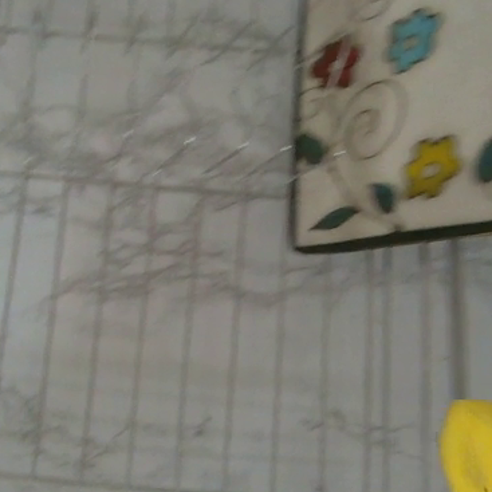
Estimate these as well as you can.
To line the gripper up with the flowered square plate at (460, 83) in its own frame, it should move 5.4 inches right and 1.0 inches up.
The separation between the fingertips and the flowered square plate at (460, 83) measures 9.4 inches.
